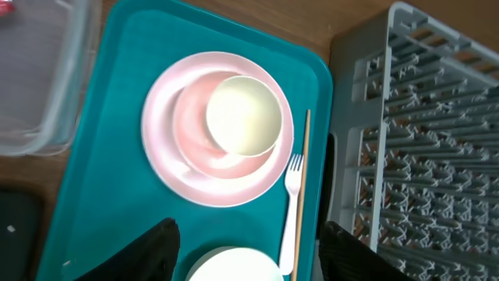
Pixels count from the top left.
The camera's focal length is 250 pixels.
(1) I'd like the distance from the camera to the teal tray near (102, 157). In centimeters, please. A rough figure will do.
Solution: It's about 27 cm away.
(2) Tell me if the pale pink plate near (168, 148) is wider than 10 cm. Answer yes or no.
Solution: yes
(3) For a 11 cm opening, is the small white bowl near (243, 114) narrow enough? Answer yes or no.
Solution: yes
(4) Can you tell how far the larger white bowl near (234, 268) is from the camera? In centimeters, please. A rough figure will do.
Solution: Close to 27 cm.
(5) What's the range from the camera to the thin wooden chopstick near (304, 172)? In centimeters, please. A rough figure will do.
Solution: About 36 cm from the camera.
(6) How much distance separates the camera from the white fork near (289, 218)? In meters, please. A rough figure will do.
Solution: Somewhere near 0.34 m.
